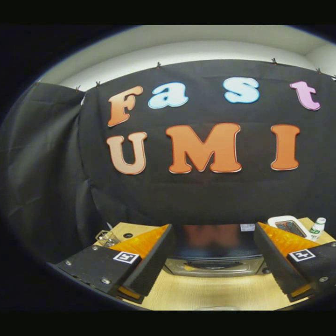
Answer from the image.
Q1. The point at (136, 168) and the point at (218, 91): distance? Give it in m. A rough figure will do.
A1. ~0.67 m

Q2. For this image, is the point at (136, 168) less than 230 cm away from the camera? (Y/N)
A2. Y

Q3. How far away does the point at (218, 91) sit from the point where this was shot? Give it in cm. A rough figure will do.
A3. ~66 cm

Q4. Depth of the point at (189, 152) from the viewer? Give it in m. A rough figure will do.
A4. ~0.78 m

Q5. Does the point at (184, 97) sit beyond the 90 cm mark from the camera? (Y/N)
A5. N

